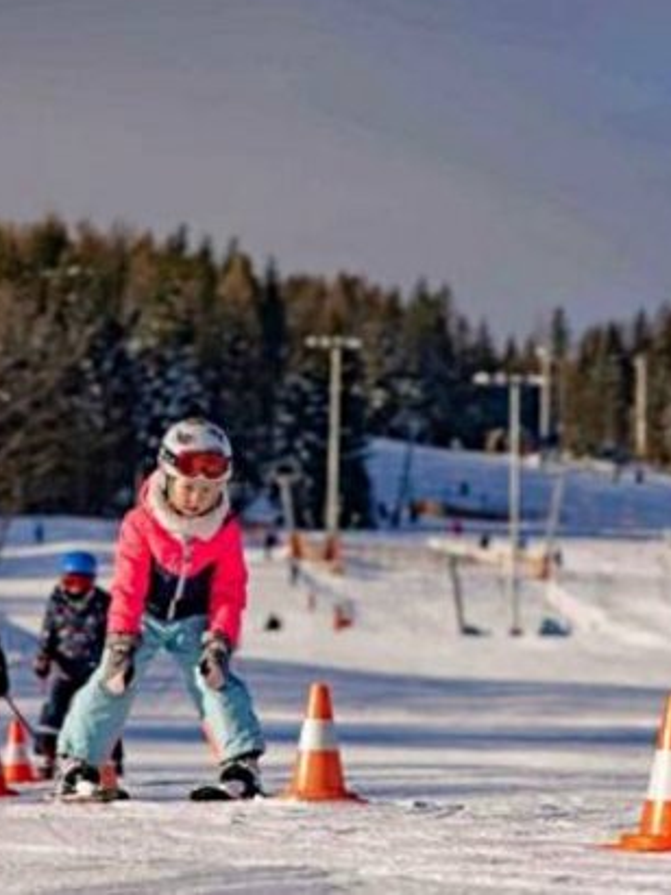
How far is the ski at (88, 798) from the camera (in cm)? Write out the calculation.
Edges: (50, 795), (130, 795)
Real span ~ 36.8 cm
Span in the image = 130 - 50 = 80 px
Focal length ~ 2300 px
Depth = focal length * real span / span in the image = 2300 * 36.8 / 80 = 1058.0 cm
